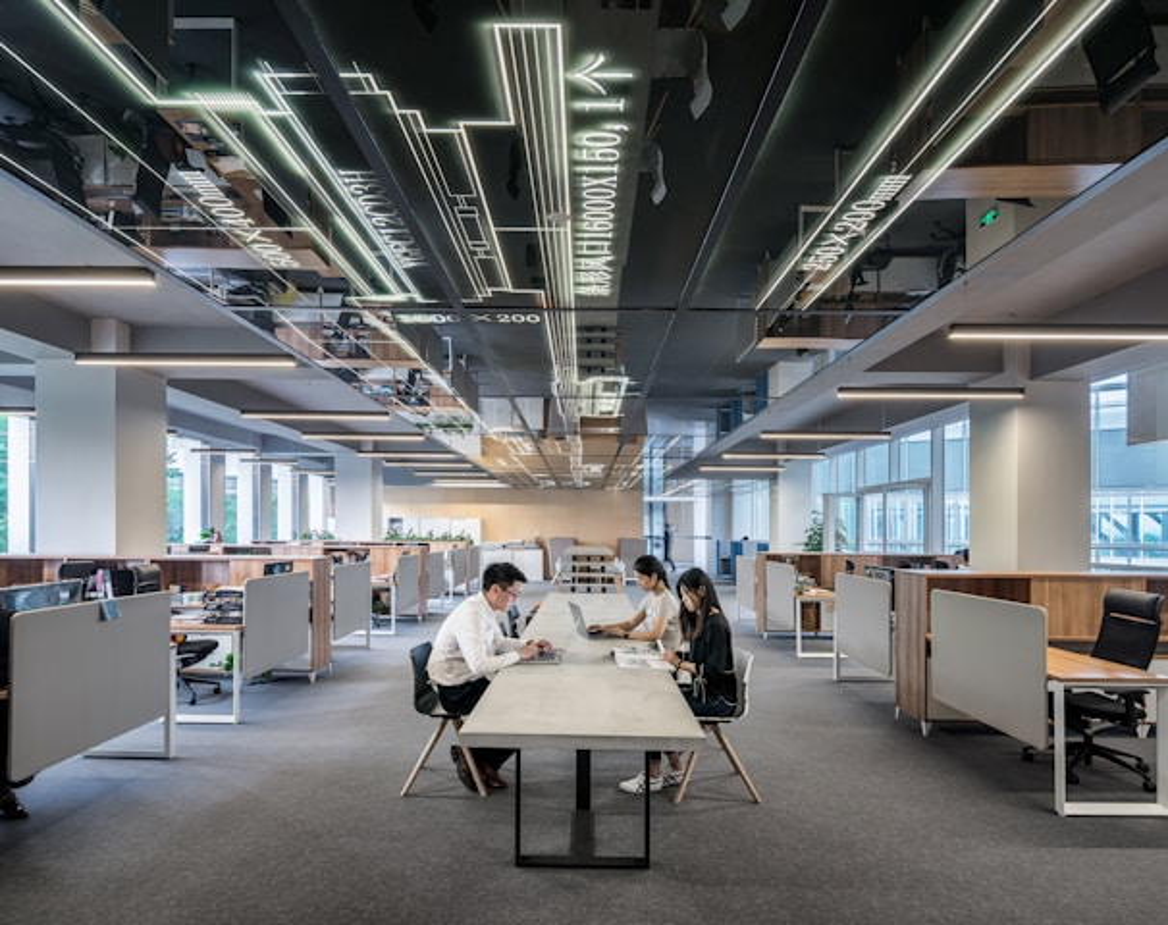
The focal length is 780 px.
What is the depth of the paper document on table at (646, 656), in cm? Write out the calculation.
Endpoints: (615, 662), (672, 665)
Real size ~ 32.1 cm
Size in pixels = sqrt((672 - 615)**2 + (665 - 662)**2) = 57 px
Depth = focal length * real size / size in pixels = 780 * 32.1 / 57 = 439.3 cm
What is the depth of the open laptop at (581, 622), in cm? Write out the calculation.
Endpoints: (568, 601), (601, 638)
Real size ~ 34.0 cm
Size in pixels = sqrt((601 - 568)**2 + (638 - 601)**2) = 50 px
Depth = focal length * real size / size in pixels = 780 * 34.0 / 50 = 530.4 cm
